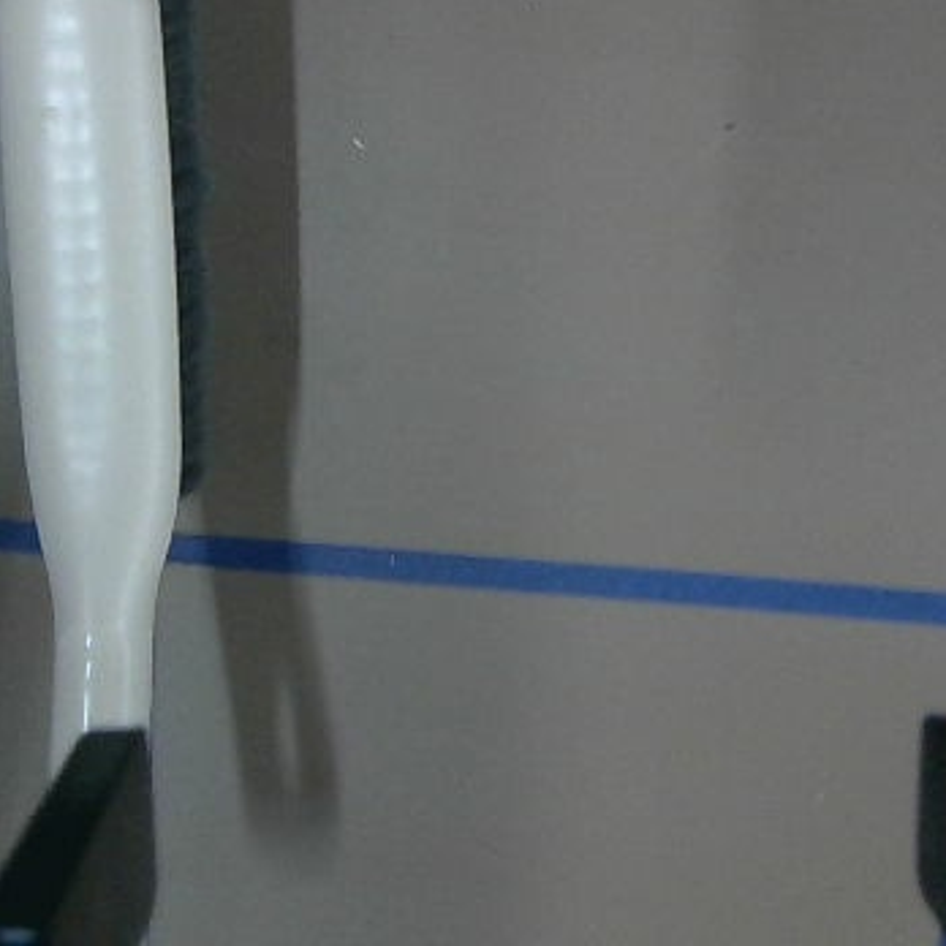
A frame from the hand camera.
The gap from the gripper tips to the brush handle seen at (80, 23) is around 19 cm.
